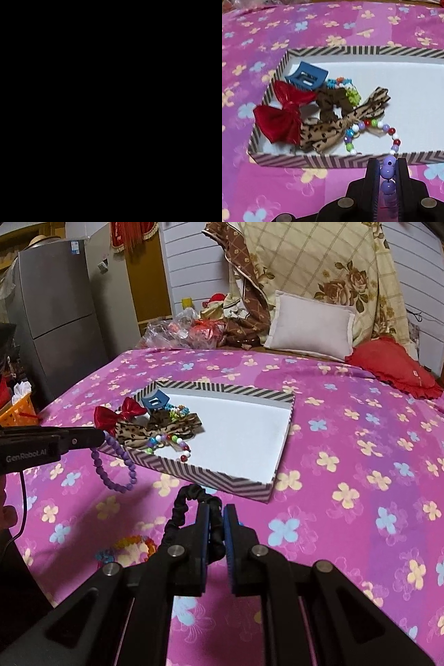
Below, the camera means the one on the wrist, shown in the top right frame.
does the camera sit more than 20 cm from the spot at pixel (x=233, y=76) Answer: Yes
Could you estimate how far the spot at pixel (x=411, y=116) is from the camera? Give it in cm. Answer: 28.5
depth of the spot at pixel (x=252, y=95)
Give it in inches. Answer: 14.3
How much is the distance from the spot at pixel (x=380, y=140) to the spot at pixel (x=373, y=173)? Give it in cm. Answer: 16.7
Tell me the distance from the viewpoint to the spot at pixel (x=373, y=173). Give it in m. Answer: 0.105
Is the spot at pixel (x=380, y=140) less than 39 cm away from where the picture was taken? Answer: Yes
